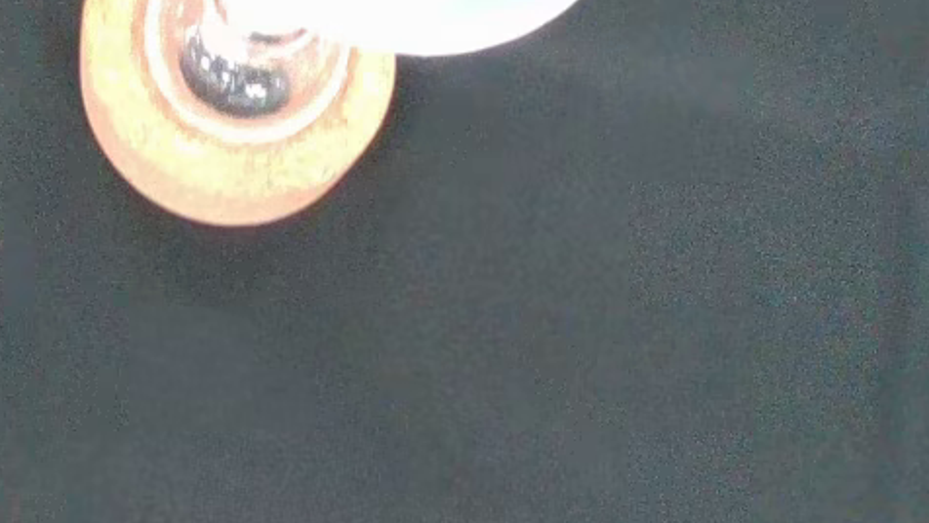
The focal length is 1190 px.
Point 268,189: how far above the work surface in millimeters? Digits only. 27
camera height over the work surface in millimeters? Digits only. 315
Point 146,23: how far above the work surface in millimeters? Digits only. 35
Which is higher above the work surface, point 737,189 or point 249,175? point 249,175
